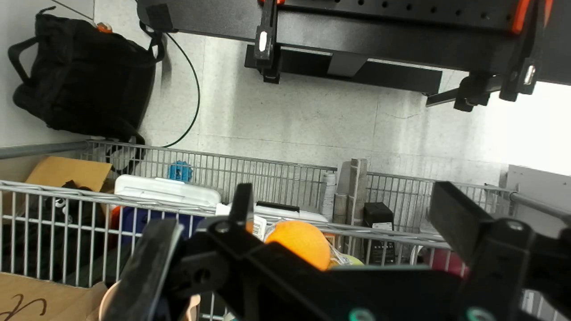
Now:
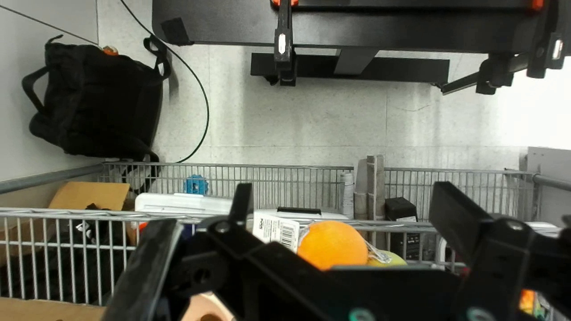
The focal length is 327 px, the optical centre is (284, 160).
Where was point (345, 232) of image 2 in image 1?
[309, 233]
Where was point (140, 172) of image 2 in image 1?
[124, 153]
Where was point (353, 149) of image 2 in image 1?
[339, 150]
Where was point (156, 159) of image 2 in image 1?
[142, 142]
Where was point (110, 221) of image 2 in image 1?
[81, 201]
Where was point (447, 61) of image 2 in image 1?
[439, 72]
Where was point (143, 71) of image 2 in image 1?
[136, 51]
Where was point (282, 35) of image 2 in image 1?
[263, 33]
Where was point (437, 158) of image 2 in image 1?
[420, 167]
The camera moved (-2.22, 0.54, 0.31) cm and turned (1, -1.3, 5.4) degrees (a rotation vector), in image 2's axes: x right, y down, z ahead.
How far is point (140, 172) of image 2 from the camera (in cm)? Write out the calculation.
Match in image 1: (124, 153)
Lens distortion: small
With the camera's turn undone = (124, 153) rotated by (-1, 1.3, -5.4) degrees = (133, 173)
Parallax in x = 133 - 140 = -7 px, too small to triangulate
Depth ~ 116.1 cm
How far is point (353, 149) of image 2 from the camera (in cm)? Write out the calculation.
Match in image 1: (339, 150)
Lens distortion: small
With the camera's turn undone = (339, 150) rotated by (-1, 1.3, -5.4) degrees = (346, 150)
Parallax in x = 346 - 353 = -7 px, too small to triangulate
Depth ~ 112.6 cm
